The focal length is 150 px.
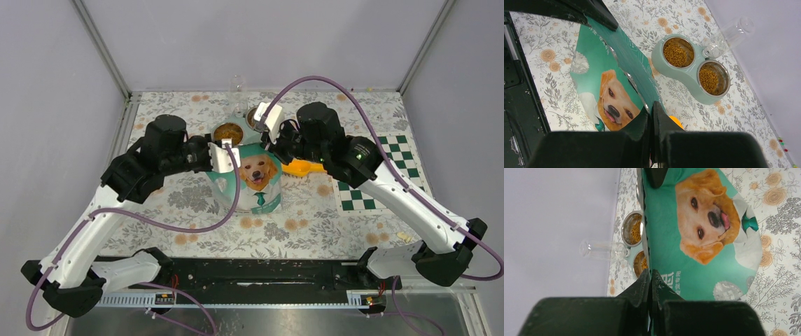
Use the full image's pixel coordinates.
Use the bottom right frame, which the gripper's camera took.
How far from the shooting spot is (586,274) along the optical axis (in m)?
0.660

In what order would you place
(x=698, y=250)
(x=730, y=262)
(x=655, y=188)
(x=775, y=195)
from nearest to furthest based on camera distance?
(x=655, y=188) → (x=698, y=250) → (x=730, y=262) → (x=775, y=195)

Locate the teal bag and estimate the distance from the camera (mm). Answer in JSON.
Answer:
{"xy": [686, 238], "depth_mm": 171}

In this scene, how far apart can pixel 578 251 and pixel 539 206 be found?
0.678ft

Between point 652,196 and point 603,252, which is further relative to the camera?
point 603,252

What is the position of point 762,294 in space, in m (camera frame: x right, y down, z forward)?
(0.260, 0.097, 0.352)

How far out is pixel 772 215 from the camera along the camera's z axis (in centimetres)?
34.9

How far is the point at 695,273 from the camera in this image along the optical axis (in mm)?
186

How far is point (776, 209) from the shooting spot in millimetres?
344

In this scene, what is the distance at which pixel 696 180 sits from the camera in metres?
0.170

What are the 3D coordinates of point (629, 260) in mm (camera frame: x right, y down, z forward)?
(-88, 26, 567)

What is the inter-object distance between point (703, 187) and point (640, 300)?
0.513 feet

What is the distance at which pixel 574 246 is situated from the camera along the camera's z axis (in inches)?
24.05

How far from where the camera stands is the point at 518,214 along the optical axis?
1.544 feet

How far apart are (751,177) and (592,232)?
0.601 metres

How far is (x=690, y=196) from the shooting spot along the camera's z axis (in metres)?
0.169

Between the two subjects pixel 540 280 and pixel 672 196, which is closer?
pixel 672 196

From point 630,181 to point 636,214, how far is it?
0.203 m
